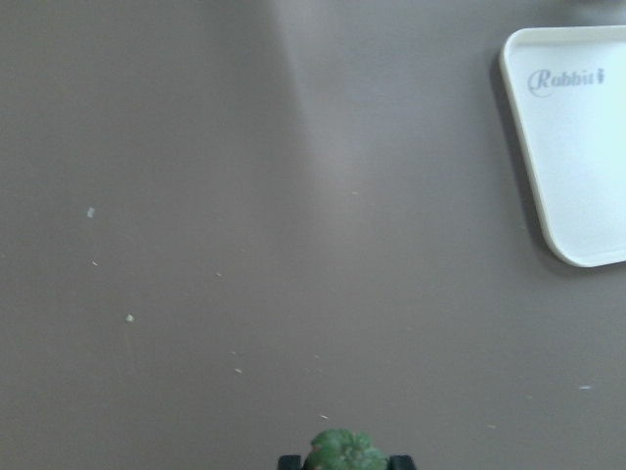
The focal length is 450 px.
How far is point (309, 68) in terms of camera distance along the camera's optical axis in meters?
0.36

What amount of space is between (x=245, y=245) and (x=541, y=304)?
0.756 feet

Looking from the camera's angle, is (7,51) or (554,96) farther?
(554,96)

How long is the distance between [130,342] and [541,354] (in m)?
0.29

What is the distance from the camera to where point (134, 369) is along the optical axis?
0.953 feet

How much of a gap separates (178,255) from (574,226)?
0.31 meters

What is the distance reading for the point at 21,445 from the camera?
0.27 metres

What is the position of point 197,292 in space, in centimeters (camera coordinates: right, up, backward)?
(-7.9, -3.7, -30.8)

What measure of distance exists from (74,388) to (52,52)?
0.24m

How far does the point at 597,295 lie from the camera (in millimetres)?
362

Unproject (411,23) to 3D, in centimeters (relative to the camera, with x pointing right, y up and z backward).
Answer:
(8.4, 18.4, -39.0)

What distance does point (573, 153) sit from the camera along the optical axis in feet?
1.27

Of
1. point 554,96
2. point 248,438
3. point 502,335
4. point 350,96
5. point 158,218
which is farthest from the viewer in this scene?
point 554,96

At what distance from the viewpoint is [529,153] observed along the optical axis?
374mm

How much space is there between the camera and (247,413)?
0.30 meters

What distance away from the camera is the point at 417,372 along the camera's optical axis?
322 mm

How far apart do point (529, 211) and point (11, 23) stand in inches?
16.51

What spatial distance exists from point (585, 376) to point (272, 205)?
270mm

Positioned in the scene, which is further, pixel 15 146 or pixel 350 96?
pixel 350 96

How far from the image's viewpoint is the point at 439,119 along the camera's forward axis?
1.223 ft

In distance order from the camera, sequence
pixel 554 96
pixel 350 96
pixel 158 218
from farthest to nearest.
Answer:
pixel 554 96
pixel 350 96
pixel 158 218

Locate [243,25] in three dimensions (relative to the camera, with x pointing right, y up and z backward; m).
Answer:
(-0.056, 0.168, -0.361)

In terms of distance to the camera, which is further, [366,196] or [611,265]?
[611,265]
